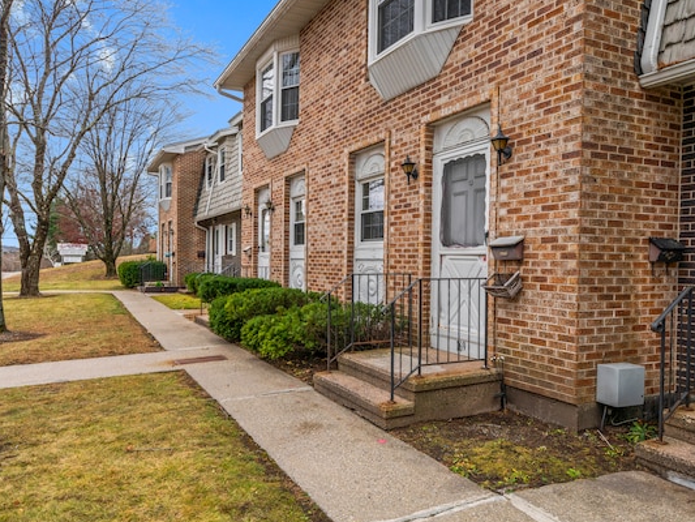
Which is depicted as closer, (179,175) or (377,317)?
(377,317)

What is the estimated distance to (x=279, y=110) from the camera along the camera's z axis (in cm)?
983

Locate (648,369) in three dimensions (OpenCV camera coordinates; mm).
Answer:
(2586, 935, 4267)

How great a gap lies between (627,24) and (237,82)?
989cm

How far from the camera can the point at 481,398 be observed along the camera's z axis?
4541mm

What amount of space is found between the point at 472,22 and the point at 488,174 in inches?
62.3

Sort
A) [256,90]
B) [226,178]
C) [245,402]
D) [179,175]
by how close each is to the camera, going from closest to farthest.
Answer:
[245,402] < [256,90] < [226,178] < [179,175]

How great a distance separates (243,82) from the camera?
12.3 meters

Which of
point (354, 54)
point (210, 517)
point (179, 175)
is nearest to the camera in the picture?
point (210, 517)

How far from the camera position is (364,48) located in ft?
23.2

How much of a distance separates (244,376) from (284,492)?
3.10 meters

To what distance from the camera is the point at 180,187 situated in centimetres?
1982

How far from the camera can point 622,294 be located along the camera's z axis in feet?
13.6

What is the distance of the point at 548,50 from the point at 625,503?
3.46 m

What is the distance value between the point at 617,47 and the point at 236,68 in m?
9.07

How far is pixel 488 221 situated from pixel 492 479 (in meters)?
2.56

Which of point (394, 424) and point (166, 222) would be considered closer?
point (394, 424)

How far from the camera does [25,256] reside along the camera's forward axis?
54.8 feet

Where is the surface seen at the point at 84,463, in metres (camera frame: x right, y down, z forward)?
(-1.80, 1.38, 3.42)

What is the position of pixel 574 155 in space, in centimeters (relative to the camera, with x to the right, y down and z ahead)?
(180, -83, 396)

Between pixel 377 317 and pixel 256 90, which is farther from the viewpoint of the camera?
pixel 256 90

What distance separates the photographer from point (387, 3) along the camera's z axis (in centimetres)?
654

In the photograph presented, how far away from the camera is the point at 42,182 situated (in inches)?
633
